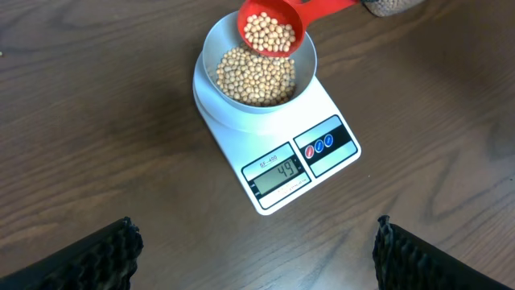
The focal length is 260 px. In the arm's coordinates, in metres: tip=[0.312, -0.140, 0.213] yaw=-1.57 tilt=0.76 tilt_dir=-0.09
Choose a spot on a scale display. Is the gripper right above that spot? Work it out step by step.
Scale display: at (276, 175)
Where the gripper would land: (240, 229)
Gap right in the image ≈ 0.039 m
Gap up in the image ≈ 0.062 m
Image right, in the arm's axes = (cos(yaw), sin(yaw)) = (cos(-1.57), sin(-1.57)) = (0.001, -1.000)
Image up, in the arm's axes = (-sin(yaw), cos(yaw)) = (1.000, 0.001)
Move = gap right × image right + gap up × image up = 0.039 × (0.001, -1.000) + 0.062 × (1.000, 0.001) = (0.062, -0.039) m
Goal = tip + move = (0.312, -0.140) + (0.062, -0.039) = (0.374, -0.179) m
Distance to move = √(0.062² + (-0.039)²) = 0.073 m
Lined up (within 0.02 m)? 0.073 ≥ 0.02, so no
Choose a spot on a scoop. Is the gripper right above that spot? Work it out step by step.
Scoop: at (272, 30)
Where the gripper would land: (240, 229)
Gap right in the image ≈ 0.021 m
Gap up in the image ≈ 0.183 m
Image right, in the arm's axes = (cos(yaw), sin(yaw)) = (cos(-1.57), sin(-1.57)) = (0.001, -1.000)
Image up, in the arm's axes = (-sin(yaw), cos(yaw)) = (1.000, 0.001)
Move = gap right × image right + gap up × image up = 0.021 × (0.001, -1.000) + 0.183 × (1.000, 0.001) = (0.183, -0.021) m
Goal = tip + move = (0.312, -0.140) + (0.183, -0.021) = (0.495, -0.161) m
Distance to move = √(0.183² + (-0.021)²) = 0.184 m
Lined up (within 0.02 m)? 0.184 ≥ 0.02, so no
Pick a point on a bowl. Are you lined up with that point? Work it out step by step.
Bowl: at (211, 55)
Where the gripper would land: (240, 229)
Gap right in the image ≈ -0.040 m
Gap up in the image ≈ 0.180 m
Image right, in the arm's axes = (cos(yaw), sin(yaw)) = (cos(-1.57), sin(-1.57)) = (0.001, -1.000)
Image up, in the arm's axes = (-sin(yaw), cos(yaw)) = (1.000, 0.001)
Move = gap right × image right + gap up × image up = -0.040 × (0.001, -1.000) + 0.180 × (1.000, 0.001) = (0.180, 0.040) m
Goal = tip + move = (0.312, -0.140) + (0.180, 0.040) = (0.492, -0.100) m
Distance to move = √(0.180² + 0.040²) = 0.184 m
Lined up (within 0.02 m)? 0.184 ≥ 0.02, so no
